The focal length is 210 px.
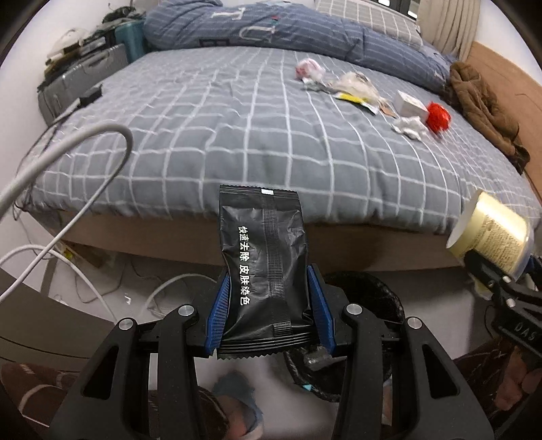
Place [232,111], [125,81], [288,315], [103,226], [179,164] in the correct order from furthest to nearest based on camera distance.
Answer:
[125,81] → [103,226] → [232,111] → [179,164] → [288,315]

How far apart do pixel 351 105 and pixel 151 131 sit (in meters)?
0.338

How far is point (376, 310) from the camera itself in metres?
0.425

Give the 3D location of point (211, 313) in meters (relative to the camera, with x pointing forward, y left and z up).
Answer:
(0.077, 0.024, -0.037)

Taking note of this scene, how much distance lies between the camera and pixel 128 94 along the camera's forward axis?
0.313m

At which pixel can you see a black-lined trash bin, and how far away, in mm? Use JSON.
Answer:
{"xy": [372, 297], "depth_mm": 425}

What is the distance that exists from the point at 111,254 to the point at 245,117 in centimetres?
79.4

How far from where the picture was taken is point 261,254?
0.122 metres

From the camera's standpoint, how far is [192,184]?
22.0 centimetres

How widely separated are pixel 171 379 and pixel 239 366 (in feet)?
1.980

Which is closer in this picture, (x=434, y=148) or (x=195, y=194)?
(x=195, y=194)

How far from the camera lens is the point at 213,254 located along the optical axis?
1.232 feet

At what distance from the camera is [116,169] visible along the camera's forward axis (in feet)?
0.681

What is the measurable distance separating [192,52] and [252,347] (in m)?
0.999

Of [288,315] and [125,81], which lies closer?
[288,315]

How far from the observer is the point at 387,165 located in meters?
0.225

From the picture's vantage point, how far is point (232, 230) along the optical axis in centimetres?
12.9

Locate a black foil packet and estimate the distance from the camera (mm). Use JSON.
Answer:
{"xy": [264, 256], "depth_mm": 121}

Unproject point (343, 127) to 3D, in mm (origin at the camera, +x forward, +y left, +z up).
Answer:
(255, -103, 132)
